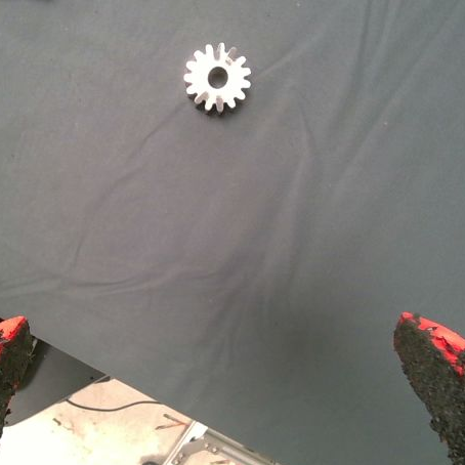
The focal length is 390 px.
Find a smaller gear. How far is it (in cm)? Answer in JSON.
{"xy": [217, 81], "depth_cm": 31.7}
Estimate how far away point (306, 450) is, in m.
0.40
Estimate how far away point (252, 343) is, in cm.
37.6
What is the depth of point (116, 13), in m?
0.32
